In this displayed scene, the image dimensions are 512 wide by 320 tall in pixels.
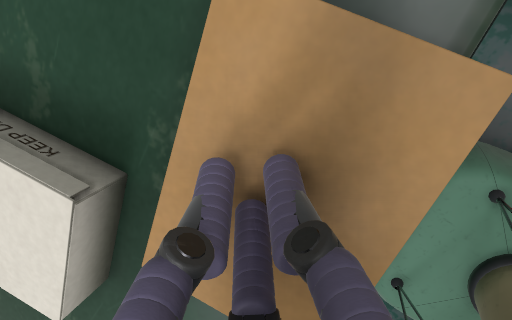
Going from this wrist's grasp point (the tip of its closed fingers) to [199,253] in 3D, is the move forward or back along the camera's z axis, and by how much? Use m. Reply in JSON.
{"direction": "back", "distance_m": 0.043}

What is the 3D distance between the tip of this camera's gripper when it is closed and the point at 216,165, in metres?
0.019

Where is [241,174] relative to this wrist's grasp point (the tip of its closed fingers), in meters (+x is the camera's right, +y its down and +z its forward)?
(-0.004, -0.010, 0.016)

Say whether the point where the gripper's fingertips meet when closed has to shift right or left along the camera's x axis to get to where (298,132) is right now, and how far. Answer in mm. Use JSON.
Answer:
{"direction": "right", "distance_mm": 18}

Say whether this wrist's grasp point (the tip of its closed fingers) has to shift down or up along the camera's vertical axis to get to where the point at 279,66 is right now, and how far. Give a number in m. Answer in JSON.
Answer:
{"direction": "up", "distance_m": 0.049}

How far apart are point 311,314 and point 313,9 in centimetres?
12.9

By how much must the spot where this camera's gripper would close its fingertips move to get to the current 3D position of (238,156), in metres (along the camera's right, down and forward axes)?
(-0.005, -0.017, 0.014)

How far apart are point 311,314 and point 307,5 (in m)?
0.130

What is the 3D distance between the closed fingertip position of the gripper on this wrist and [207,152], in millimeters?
32

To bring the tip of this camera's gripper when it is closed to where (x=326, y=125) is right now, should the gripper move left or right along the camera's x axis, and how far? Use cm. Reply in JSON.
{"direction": "right", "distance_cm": 2.8}

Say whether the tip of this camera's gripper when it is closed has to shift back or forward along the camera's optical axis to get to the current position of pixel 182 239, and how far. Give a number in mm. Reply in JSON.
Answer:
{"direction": "back", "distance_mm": 42}

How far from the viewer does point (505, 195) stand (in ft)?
2.219

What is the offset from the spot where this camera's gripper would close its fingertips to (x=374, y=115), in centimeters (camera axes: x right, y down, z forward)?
(4.3, -3.1, -0.9)

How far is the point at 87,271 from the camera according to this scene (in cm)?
23.4

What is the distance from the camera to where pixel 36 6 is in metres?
0.207

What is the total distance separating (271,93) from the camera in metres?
0.129

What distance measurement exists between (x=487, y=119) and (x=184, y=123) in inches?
4.32

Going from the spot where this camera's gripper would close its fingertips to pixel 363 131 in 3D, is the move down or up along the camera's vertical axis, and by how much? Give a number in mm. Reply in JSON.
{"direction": "up", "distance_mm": 26}

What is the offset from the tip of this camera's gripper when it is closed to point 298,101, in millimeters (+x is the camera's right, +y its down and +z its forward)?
(18, -37, -2)

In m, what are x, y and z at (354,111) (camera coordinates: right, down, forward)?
(0.035, -0.017, 0.122)
